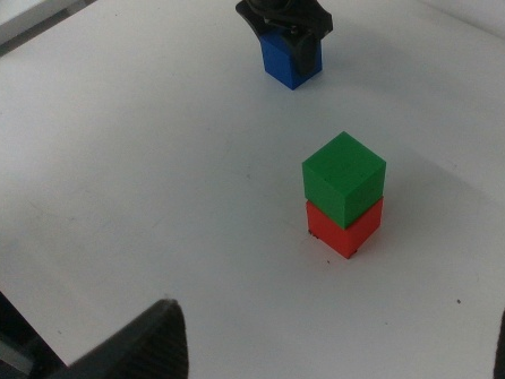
(1) A horizontal line sweeps down the photo from the top edge. Which of the blue cube at (280,66) or the green cube at (344,169) does it touch first?
Solution: The blue cube
(2) Applying a synthetic depth-of-field filter focused right near the lens, which would lose more detail, the blue cube at (280,66) or the green cube at (344,169)?
Solution: The blue cube
(3) The green cube at (344,169) would end up on which side, left or right, if the picture were turned through 360°?
Solution: Right
